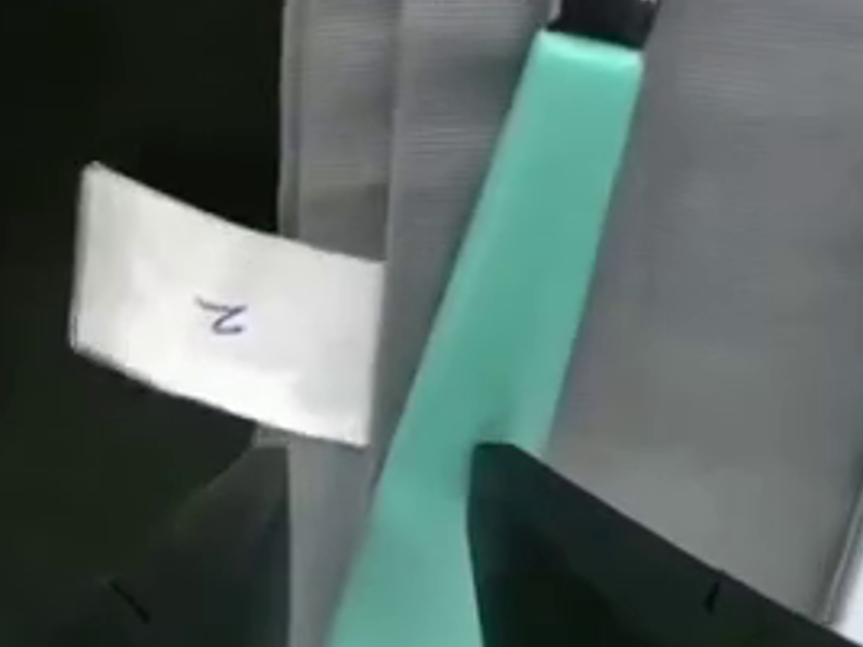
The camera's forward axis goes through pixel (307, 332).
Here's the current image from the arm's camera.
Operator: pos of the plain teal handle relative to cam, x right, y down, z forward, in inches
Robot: 0.7, 0.4, 4.5
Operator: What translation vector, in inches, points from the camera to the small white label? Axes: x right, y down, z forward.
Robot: -0.3, 0.1, 4.7
